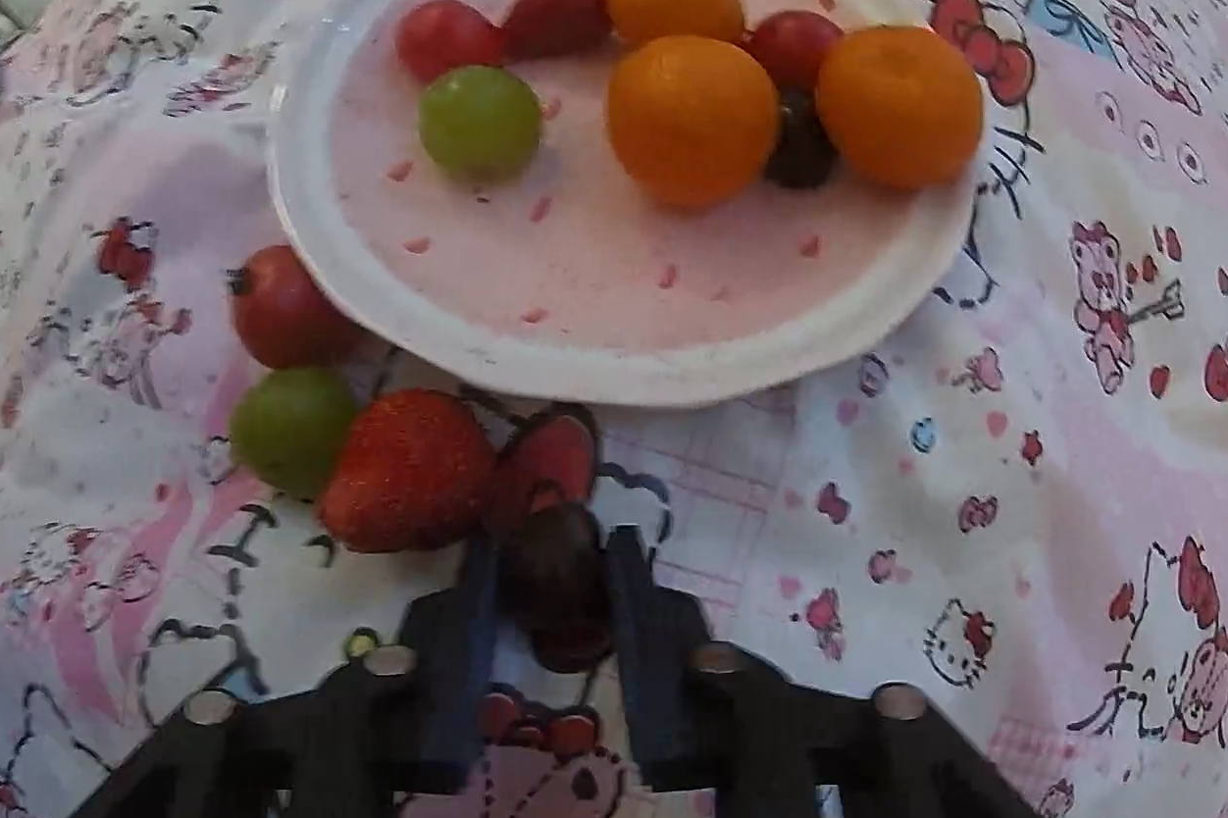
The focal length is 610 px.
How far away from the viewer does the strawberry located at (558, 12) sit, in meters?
0.155 m
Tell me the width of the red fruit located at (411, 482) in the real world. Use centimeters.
3.1 cm
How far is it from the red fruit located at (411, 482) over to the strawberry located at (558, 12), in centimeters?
14.0 cm
